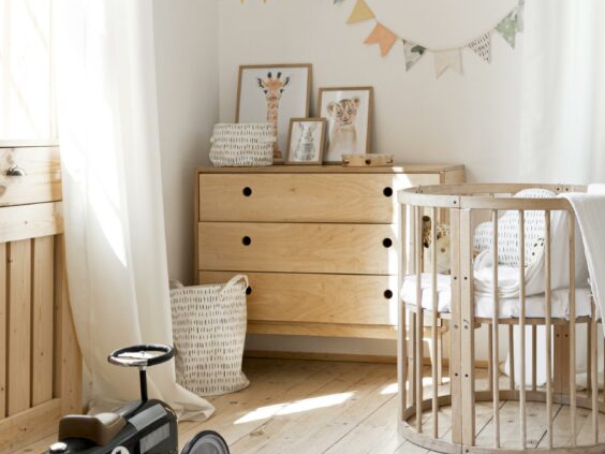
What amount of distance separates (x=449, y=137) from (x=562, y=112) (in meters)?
0.46

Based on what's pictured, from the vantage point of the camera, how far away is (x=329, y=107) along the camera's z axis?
401cm

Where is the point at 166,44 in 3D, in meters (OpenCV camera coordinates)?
(-0.44, -0.60, 3.81)

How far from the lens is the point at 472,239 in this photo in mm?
2831

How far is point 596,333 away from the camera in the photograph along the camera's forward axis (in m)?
2.94

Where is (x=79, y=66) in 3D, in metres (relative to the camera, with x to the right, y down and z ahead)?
(-0.59, -0.43, 3.09)

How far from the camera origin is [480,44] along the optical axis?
12.7ft

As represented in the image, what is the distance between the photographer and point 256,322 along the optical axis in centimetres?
384

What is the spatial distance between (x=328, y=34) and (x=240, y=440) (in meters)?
1.63

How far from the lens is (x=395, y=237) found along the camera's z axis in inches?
145

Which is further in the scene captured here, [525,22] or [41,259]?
[525,22]

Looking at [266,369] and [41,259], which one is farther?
[266,369]

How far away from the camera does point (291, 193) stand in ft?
12.4

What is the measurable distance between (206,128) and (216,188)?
0.33 m

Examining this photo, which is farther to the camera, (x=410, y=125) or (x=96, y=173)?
(x=410, y=125)

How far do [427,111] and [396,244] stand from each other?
1.86 feet

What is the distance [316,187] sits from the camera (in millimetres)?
3735

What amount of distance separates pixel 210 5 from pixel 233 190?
731mm

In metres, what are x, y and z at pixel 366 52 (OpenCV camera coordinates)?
(0.23, -0.62, 4.01)

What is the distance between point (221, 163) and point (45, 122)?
908 millimetres

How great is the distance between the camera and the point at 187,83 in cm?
395
